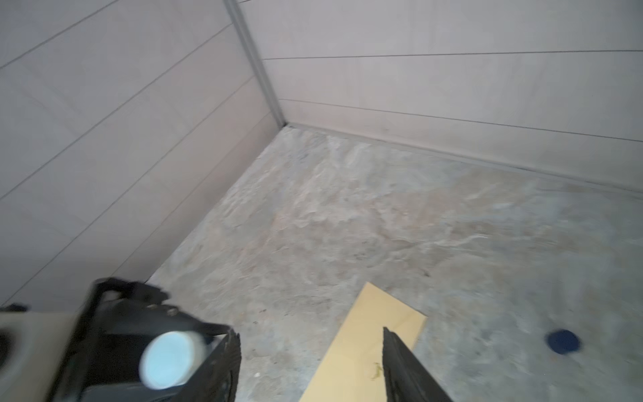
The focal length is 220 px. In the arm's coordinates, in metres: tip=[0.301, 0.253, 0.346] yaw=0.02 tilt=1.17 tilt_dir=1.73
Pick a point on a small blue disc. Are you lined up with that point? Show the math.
Small blue disc: at (562, 341)
Going straight down, the gripper lands at: (375, 392)
Error right in the image ≈ 0.250 m
Error up in the image ≈ 0.045 m
Image right, in the arm's axes = (cos(yaw), sin(yaw)) = (cos(0.02), sin(0.02)) = (1.000, 0.020)
Image up, in the arm's axes = (-sin(yaw), cos(yaw)) = (-0.020, 1.000)
Move = error right * image right + error up * image up = 0.250 * (1.000, 0.020) + 0.045 * (-0.020, 1.000) = (0.249, 0.050) m
New position = tip + move = (0.301, 0.253) + (0.249, 0.050) = (0.550, 0.303) m
Length of the move = sqrt(0.249^2 + 0.050^2) = 0.254 m
Lined up (within 0.02 m)? 0.254 >= 0.02, so no
